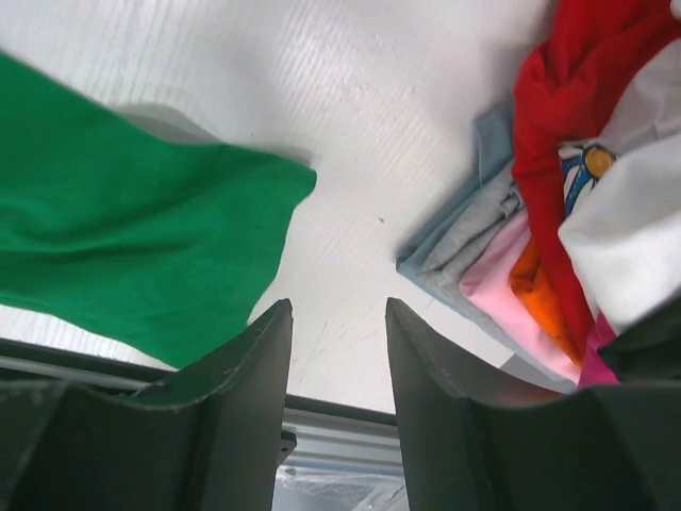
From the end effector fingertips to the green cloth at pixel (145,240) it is 12.1 cm.
